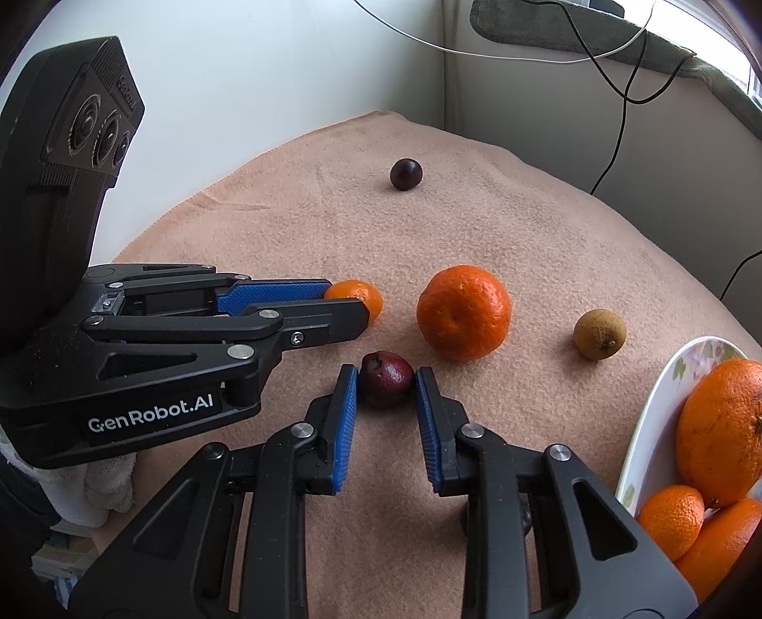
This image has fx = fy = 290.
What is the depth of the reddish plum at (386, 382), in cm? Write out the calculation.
Real size ≈ 2.4 cm
Edge pixels: (386, 351), (386, 408)
Apparent size = 408 - 351 = 57 px
Distance = focal length × real size / apparent size = 290 × 2.4 / 57 = 12.2 cm
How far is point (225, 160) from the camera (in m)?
0.234
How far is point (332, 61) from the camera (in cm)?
23.6
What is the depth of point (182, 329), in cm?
6.7
